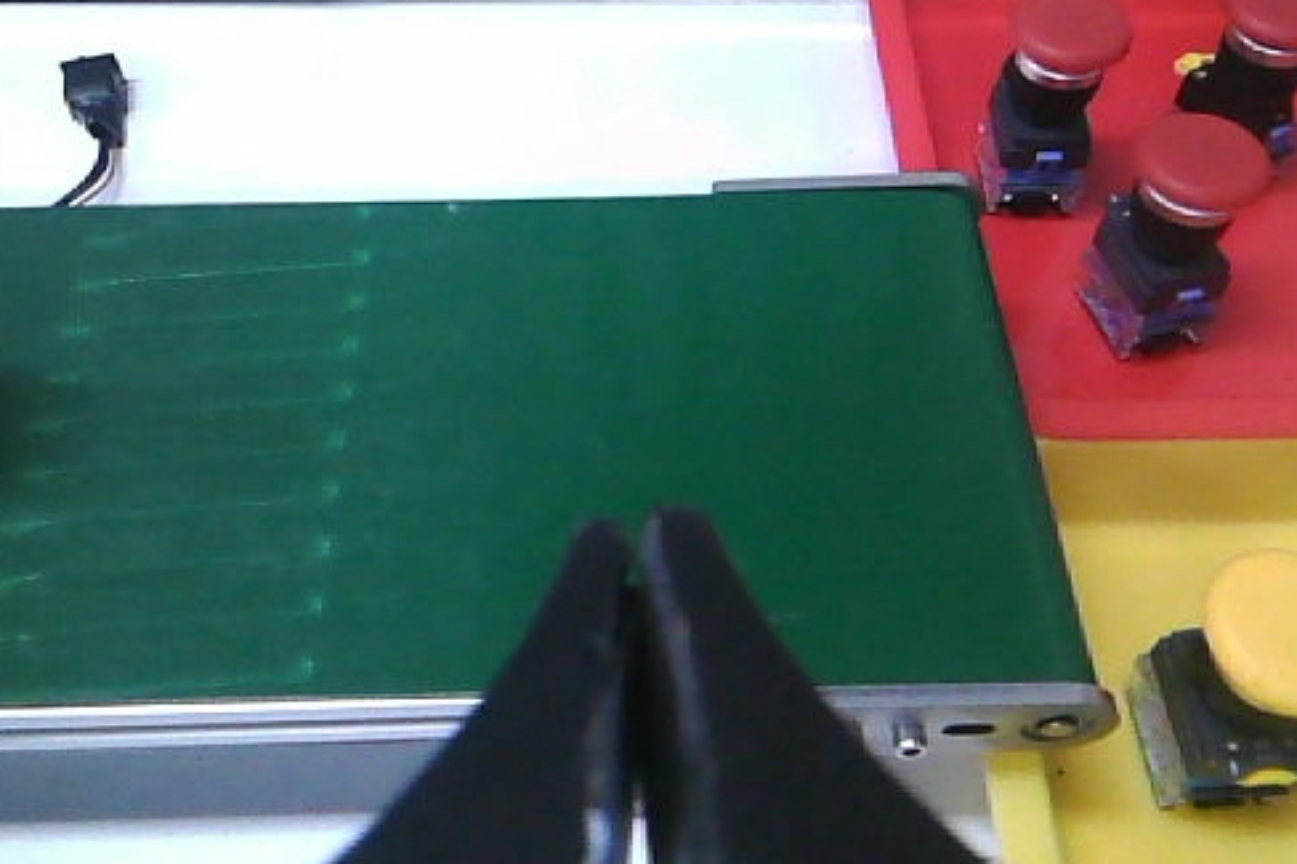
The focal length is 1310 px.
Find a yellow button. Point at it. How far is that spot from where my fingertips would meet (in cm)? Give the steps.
Where the fingertips would meet: at (665, 621), depth ~ 11.7 cm
Yellow button: at (1293, 631), depth ~ 28.6 cm
Ahead = object depth - fingertip depth = 28.6 - 11.7 = 16.9 cm
Right of the fingertips ~ 14.0 cm
Down from the fingertips ~ 4.8 cm
Total distance = sqrt(ahead**2 + right**2 + down**2) = sqrt(16.9**2 + 14.0**2 + 4.8**2) = 22.5 cm
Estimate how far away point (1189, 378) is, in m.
0.418
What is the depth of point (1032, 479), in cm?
32.3
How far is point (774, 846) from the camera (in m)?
0.066
